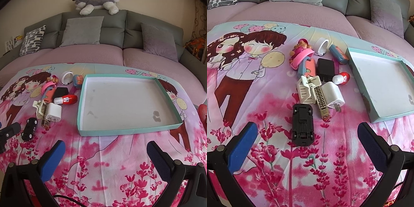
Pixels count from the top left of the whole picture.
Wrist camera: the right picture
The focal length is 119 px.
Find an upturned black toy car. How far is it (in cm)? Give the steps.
Location: (303, 125)
Opposite edges: (292, 125), (313, 125)
Apparent size = 313 - 292 = 21 px
Physical size ≈ 3.4 cm
Distance = focal length × physical size / apparent size = 119 × 3.4 / 21 = 19.3 cm
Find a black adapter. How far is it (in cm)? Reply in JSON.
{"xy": [325, 69], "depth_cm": 26.7}
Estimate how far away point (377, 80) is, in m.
0.306
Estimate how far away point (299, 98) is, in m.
0.234
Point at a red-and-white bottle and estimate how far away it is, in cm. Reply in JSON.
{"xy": [343, 77], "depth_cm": 24.4}
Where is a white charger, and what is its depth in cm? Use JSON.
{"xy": [334, 95], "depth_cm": 21.2}
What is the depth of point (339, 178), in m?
0.145
